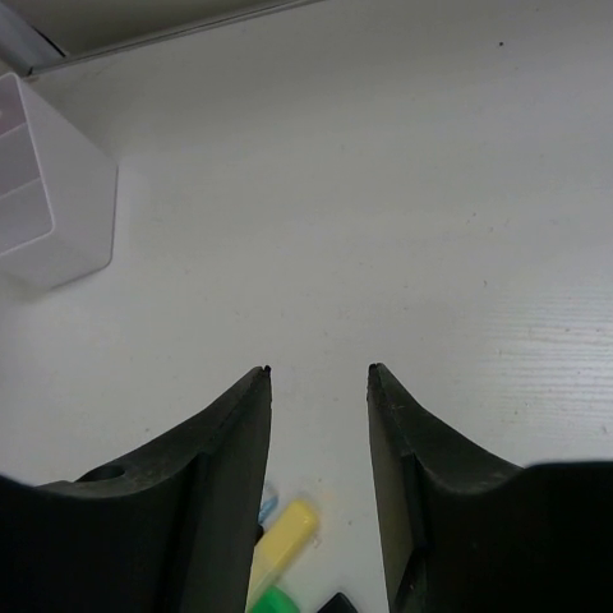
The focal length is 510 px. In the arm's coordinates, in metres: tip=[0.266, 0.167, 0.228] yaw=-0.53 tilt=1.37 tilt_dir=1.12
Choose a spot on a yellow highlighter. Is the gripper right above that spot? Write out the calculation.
Yellow highlighter: pixel (293, 529)
Where the gripper would land: (452, 478)
Offset right in the image ~ -0.106 m
Offset up in the image ~ -0.027 m
Image right, in the arm's axes = (cos(yaw), sin(yaw)) = (cos(-0.53), sin(-0.53)) = (0.863, -0.506)
Image up, in the arm's axes = (-sin(yaw), cos(yaw)) = (0.506, 0.863)
Move = offset right * image right + offset up * image up = -0.106 * (0.863, -0.506) + (-0.027) * (0.506, 0.863) = (-0.105, 0.030) m
Target = tip + move = (0.266, 0.167) + (-0.105, 0.030) = (0.161, 0.197) m
Distance to move = sqrt((-0.105)**2 + 0.030**2) = 0.109 m
Lined up (within 0.02 m)? 0.109 >= 0.02, so no
